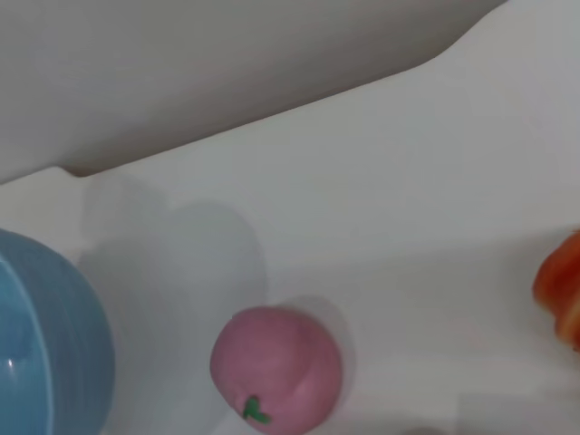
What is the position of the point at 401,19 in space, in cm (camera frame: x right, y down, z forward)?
(6.2, -11.7, 32.5)

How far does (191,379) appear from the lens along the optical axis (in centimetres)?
32.8

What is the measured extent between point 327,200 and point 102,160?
26.0 centimetres

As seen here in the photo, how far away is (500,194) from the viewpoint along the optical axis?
26.5 cm

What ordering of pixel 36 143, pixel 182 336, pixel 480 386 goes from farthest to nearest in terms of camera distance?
pixel 36 143 > pixel 182 336 > pixel 480 386

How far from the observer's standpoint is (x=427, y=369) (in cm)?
25.4

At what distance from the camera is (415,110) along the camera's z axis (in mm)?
310

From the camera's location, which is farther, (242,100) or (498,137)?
(242,100)

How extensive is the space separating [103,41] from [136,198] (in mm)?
122

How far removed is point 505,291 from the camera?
248 millimetres

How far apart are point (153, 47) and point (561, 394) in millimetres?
294

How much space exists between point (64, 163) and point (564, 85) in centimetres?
41.0

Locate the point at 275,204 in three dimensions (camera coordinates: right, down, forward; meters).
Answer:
(-0.013, -0.009, 0.342)

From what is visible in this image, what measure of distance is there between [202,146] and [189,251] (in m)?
0.081

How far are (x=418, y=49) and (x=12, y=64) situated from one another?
0.869ft

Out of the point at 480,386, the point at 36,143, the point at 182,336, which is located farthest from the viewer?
the point at 36,143

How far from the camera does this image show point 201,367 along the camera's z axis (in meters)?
0.327

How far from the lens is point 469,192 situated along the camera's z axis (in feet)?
0.899

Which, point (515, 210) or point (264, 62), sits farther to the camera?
point (264, 62)

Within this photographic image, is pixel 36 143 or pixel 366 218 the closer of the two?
pixel 366 218

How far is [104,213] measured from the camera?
1.429 feet

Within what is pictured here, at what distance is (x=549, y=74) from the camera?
27.4cm

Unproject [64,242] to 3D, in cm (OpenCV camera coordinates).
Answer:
(-18.8, 1.9, 45.0)
